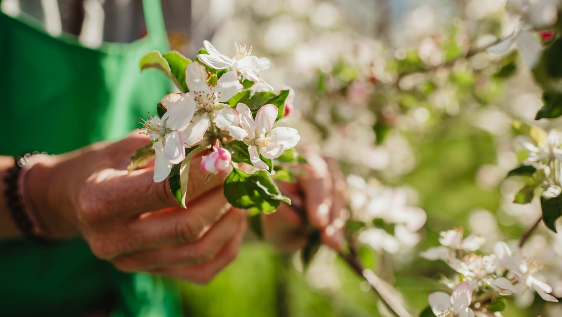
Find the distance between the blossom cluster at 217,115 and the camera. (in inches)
The camera is 9.6 in from the blossom cluster at 217,115.

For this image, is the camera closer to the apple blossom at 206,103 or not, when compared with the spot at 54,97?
yes

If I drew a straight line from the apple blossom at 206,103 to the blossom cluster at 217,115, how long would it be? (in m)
About 0.013 m.

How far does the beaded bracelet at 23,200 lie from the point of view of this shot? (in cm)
37.3 cm, roughly.

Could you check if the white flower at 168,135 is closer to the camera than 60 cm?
yes

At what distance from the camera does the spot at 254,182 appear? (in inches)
That's 10.3 in.

